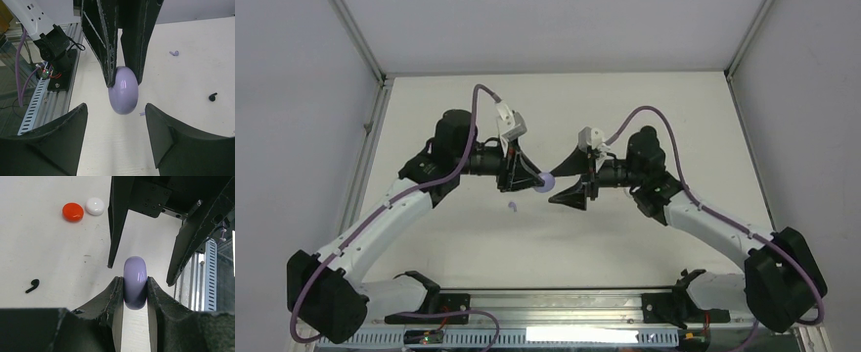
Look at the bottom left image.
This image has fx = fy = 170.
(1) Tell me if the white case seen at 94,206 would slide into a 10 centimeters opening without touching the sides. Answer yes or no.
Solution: yes
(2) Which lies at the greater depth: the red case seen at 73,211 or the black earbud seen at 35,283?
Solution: red case
